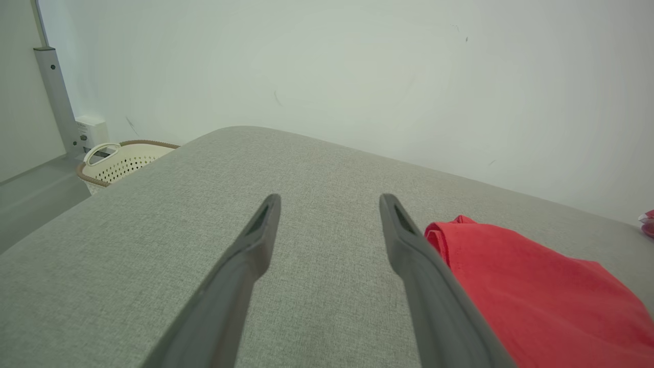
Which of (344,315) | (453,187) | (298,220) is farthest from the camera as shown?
(453,187)

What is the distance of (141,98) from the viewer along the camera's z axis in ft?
2.23

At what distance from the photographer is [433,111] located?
0.57 m

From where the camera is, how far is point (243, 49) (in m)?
0.58

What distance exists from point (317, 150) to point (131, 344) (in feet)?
1.09

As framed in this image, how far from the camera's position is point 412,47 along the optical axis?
1.704 ft

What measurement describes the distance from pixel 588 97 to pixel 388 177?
515 millimetres

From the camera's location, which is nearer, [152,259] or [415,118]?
[152,259]

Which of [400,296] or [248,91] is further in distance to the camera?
[248,91]

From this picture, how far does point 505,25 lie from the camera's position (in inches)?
18.68

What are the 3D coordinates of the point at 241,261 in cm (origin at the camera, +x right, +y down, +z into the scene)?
(-2.5, 2.5, 7.4)

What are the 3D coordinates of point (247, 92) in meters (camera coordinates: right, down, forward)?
(-0.196, -0.215, 0.621)

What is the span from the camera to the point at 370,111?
1.937 feet

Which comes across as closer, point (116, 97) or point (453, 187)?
point (453, 187)

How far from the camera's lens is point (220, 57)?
0.59 metres

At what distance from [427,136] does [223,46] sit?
0.53 metres

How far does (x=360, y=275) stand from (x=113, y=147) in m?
0.78

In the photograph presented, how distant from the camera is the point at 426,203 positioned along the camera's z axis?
0.32 meters

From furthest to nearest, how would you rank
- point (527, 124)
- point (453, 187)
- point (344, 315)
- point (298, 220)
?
1. point (527, 124)
2. point (453, 187)
3. point (298, 220)
4. point (344, 315)

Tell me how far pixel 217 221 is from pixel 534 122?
2.187 feet

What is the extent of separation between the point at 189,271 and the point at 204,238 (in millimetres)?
34

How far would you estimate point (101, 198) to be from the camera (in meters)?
0.26

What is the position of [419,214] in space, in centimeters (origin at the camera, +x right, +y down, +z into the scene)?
(11.3, 4.4, 29.8)
